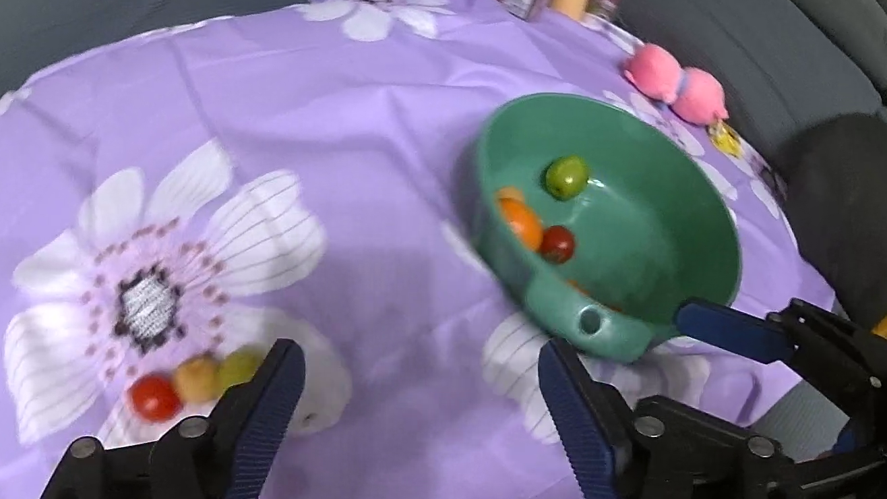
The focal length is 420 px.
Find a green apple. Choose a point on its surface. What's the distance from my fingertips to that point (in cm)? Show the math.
Where the fingertips would meet: pixel (425, 343), depth ≈ 13.1 cm
Green apple: pixel (566, 177), depth ≈ 31.9 cm
Forward = object depth − fingertip depth = 31.9 − 13.1 = 18.8 cm
Right of the fingertips ≈ 11.3 cm
Down from the fingertips ≈ -8.2 cm
Straight-line distance = √(forward² + right² + down²) = √(18.8² + 11.3² + (-8.2)²) = 23.4 cm
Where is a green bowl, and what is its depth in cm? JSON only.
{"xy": [708, 211], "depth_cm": 27.1}
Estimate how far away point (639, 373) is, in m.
0.22
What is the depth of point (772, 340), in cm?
12.5
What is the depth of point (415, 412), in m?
0.21
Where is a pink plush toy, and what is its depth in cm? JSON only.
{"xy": [677, 83], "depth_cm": 51.1}
